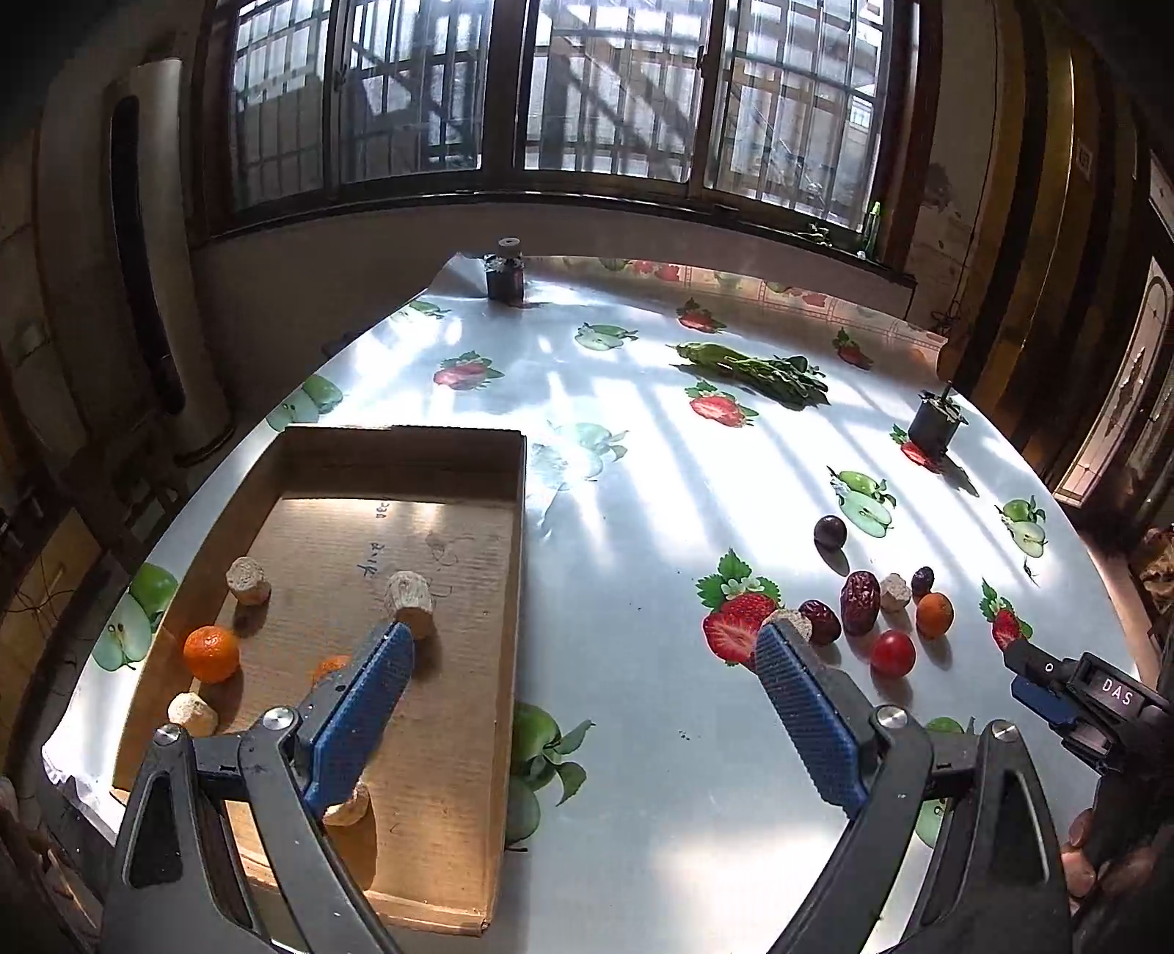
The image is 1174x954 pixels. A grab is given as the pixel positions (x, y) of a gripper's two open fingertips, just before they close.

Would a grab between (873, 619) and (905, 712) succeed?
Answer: No

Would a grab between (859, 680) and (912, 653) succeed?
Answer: Yes

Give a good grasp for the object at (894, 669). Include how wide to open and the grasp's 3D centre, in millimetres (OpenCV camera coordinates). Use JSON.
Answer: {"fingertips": [[877, 707], [899, 626]], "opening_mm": 71, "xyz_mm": [195, 109, 226]}

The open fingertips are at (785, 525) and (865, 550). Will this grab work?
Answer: Yes

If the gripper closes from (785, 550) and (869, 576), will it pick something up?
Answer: No

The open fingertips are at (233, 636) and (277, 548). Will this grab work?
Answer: Yes

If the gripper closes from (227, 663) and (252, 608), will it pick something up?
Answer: No

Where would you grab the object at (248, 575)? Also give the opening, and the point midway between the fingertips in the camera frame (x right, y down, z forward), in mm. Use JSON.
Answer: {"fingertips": [[227, 612], [280, 568]], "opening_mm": 49, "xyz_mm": [-211, 61, 225]}

